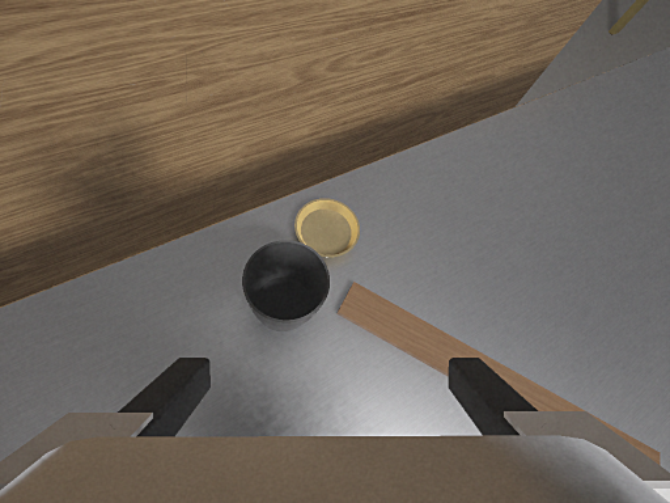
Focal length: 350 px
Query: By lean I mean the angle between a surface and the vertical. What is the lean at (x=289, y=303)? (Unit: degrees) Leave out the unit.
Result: 90
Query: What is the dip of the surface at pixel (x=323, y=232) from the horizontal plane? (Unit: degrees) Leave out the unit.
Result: 0
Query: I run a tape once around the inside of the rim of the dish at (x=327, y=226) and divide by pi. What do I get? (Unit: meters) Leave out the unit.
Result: 0.052
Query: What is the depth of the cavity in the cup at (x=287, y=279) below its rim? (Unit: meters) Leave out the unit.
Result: 0.053
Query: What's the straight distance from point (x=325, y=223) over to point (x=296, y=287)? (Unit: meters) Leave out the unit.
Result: 0.065
